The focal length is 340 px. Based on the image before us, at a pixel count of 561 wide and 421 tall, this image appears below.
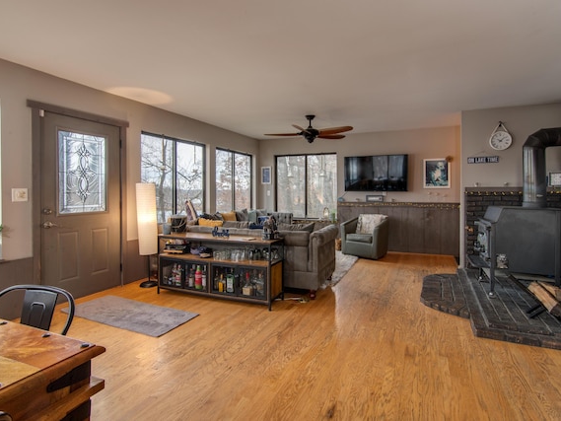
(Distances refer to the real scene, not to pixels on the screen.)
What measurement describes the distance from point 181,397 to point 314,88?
3.65 metres

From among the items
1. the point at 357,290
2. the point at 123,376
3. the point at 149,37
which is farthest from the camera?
the point at 357,290

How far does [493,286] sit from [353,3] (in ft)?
11.1

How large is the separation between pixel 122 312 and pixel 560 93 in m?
6.08

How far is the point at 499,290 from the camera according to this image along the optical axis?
4118mm

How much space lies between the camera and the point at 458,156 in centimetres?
682

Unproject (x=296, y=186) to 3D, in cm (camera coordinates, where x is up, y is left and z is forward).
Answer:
(59, -39, 842)

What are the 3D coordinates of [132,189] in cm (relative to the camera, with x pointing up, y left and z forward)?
(30, 212, 486)

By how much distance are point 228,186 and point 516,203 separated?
5.26 metres

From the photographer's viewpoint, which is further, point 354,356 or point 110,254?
point 110,254

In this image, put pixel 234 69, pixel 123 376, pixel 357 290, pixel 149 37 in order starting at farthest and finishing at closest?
pixel 357 290
pixel 234 69
pixel 149 37
pixel 123 376

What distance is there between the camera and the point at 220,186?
717 centimetres

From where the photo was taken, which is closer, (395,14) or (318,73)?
(395,14)

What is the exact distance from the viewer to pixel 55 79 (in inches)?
153

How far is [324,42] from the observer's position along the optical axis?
302 centimetres

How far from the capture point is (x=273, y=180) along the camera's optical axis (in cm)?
855

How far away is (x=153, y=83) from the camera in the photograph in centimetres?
408

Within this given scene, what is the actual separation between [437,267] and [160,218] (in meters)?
4.74

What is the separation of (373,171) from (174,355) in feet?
19.2

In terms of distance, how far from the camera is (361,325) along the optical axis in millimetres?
3336

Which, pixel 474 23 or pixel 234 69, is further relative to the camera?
pixel 234 69

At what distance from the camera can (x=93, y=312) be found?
144 inches

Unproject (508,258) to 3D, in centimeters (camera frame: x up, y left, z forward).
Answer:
(-58, -274, 411)
